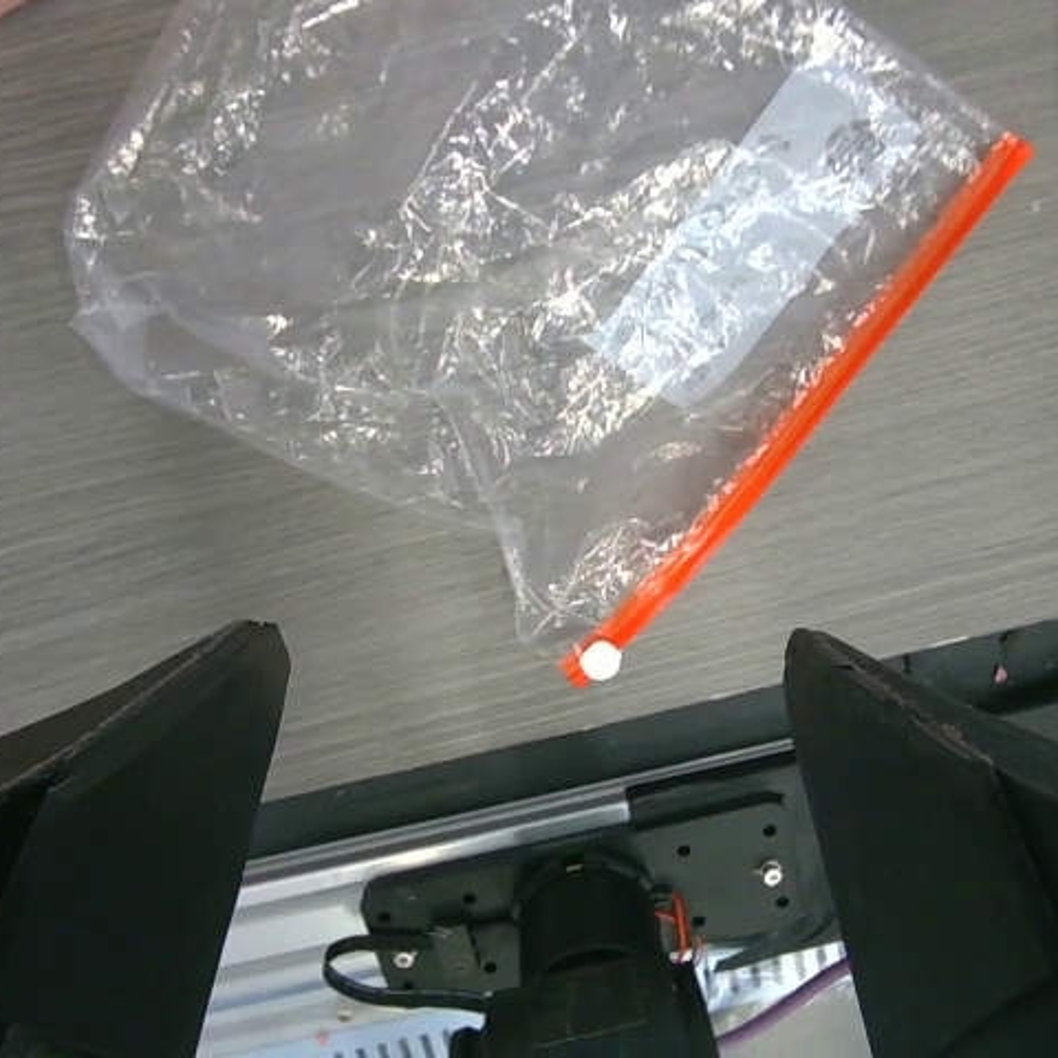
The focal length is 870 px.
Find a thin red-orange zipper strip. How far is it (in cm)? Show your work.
Position in the image: (1012, 153)
Opposite edges: (575, 682), (1027, 143)
Span in pixels = √((1027 − 575)² + (682 − 143)²) = 703 px
True span ≈ 26.5 cm
Distance from the camera = focal length × true span / span in pixels = 870 × 26.5 / 703 = 32.8 cm
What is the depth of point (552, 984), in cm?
29.7
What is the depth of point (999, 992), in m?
0.08
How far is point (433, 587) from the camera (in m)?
0.36
